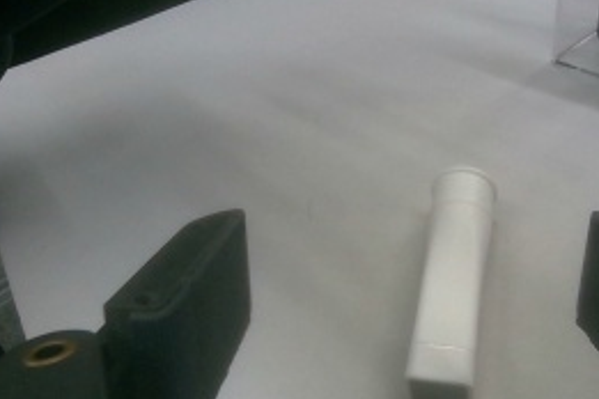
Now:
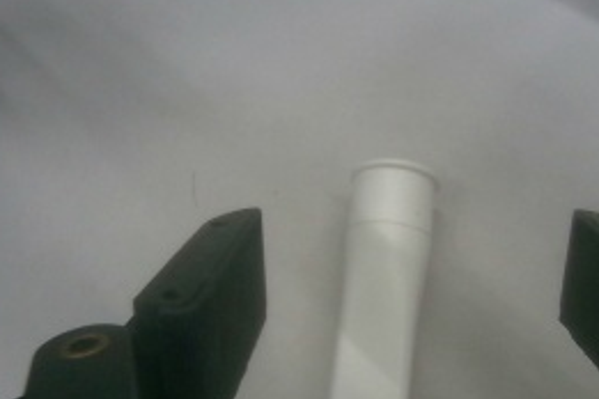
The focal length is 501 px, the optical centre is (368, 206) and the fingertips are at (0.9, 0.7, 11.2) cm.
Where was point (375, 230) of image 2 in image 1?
[455, 208]
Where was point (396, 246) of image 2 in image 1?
[471, 222]
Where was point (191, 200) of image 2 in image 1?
[307, 216]
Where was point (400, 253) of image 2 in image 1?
[473, 228]
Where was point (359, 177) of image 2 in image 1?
[439, 180]
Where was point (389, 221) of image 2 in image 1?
[465, 203]
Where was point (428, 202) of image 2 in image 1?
[490, 201]
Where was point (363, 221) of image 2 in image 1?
[446, 202]
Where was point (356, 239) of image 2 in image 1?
[440, 216]
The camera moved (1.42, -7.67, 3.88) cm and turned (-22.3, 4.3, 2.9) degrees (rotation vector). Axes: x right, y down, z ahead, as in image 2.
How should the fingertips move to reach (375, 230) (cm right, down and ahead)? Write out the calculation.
Match in image 1: (455, 208)
Lens distortion: small
With the camera's turn undone = (455, 208) rotated by (22.3, -4.3, -2.9) degrees = (416, 0)
Parallax in y = 0 - 230 = -230 px
Pixels from centre = 0 - 206 = -206 px
Depth = (focal length * move down - pixels from centre * move ahead) / parallax = (501 * (-7.67) - (-206) * 3.88) / (-230) = (-3842.67 - (-799.28)) / (-230) = -3043.39 / (-230) = 13.2 cm
Right of the camera = (x - centre x) * depth / focal length = (375 - 368) * 13.2 / 501 = 0.2 cm
Down from the camera = (y - centre y) * depth / focal length = (230 - 206) * 13.2 / 501 = 0.6 cm
Offset = (right, down, depth) - fingertips = (0.2, 0.6, 13.2) - (0.9, 0.7, 11.2) = (-0.7, -0.1, 2.0) cm
Between the fingers? no
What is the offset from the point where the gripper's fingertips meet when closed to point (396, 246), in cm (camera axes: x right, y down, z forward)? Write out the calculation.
Match in image 1: (471, 222)
Lens distortion: small
With the camera's turn undone = (471, 222) rotated by (22.3, -4.3, -2.9) degrees = (433, 15)
Parallax in y = 15 - 246 = -231 px
Pixels from centre = 15 - 206 = -191 px
Depth = (focal length * move down - pixels from centre * move ahead) / parallax = (501 * (-7.67) - (-191) * 3.88) / (-231) = (-3842.67 - (-741.08)) / (-231) = -3101.59 / (-231) = 13.4 cm
Right of the camera = (x - centre x) * depth / focal length = (396 - 368) * 13.4 / 501 = 0.7 cm
Down from the camera = (y - centre y) * depth / focal length = (246 - 206) * 13.4 / 501 = 1.1 cm
Offset = (right, down, depth) - fingertips = (0.7, 1.1, 13.4) - (0.9, 0.7, 11.2) = (-0.2, 0.4, 2.2) cm
Between the fingers? no
